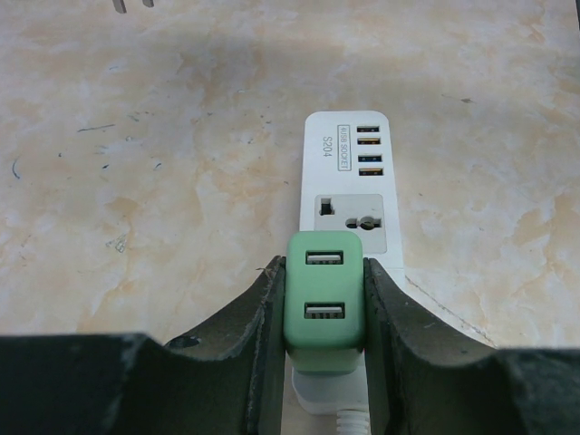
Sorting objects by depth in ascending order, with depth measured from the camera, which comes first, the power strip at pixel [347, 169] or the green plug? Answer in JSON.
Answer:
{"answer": "the green plug"}
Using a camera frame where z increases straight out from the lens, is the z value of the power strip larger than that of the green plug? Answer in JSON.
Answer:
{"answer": "yes"}
